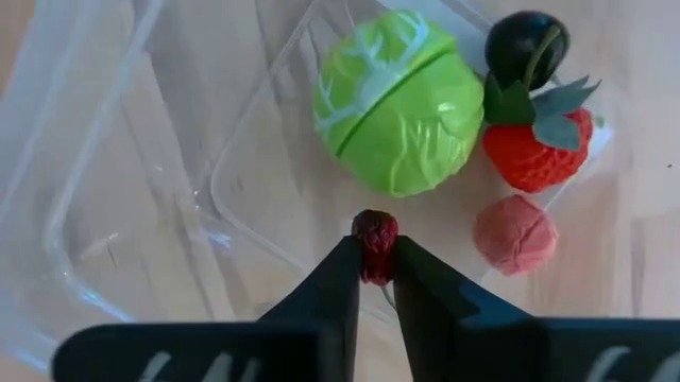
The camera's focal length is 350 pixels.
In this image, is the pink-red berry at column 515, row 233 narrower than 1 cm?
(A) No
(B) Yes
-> A
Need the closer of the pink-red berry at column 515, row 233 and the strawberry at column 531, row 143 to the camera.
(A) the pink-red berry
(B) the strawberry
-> B
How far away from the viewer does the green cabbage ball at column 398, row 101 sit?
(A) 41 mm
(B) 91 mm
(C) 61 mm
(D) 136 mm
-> B
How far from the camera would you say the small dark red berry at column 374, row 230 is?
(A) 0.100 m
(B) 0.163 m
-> A
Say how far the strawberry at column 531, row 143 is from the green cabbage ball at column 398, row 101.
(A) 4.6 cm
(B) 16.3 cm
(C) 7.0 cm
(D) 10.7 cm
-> A
